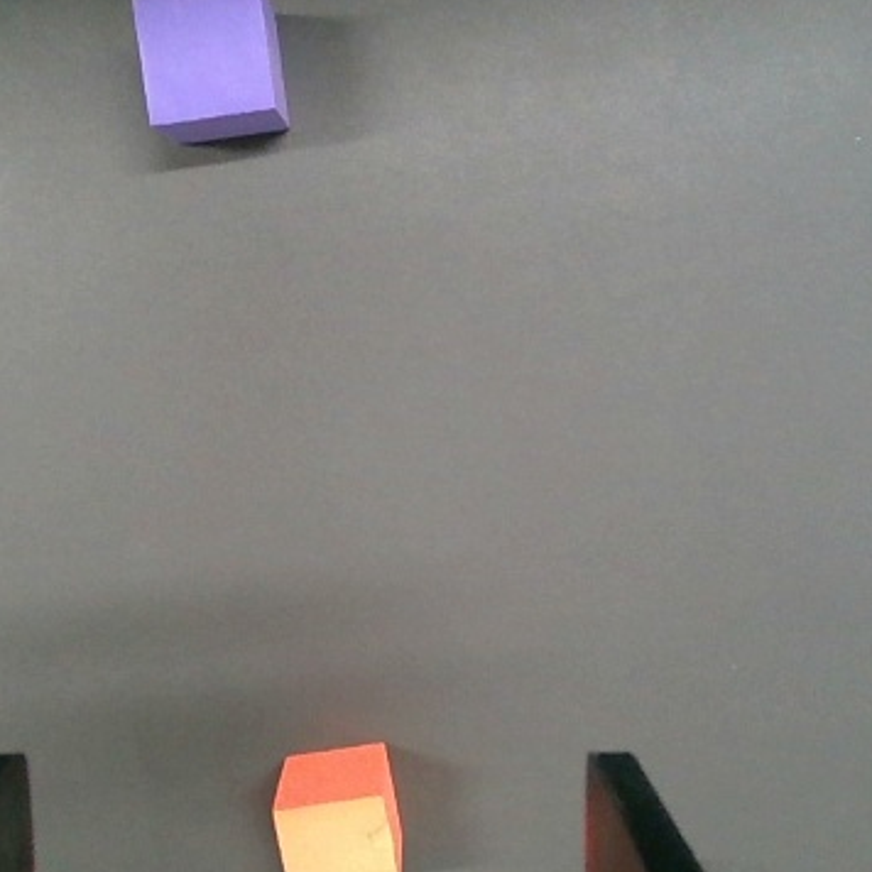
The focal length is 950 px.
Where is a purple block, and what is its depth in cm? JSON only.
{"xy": [206, 37], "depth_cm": 44.3}
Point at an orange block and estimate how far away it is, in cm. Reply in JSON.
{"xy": [336, 814], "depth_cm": 50.4}
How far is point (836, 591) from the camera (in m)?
0.53
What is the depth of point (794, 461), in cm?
51.9
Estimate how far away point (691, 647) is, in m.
0.54
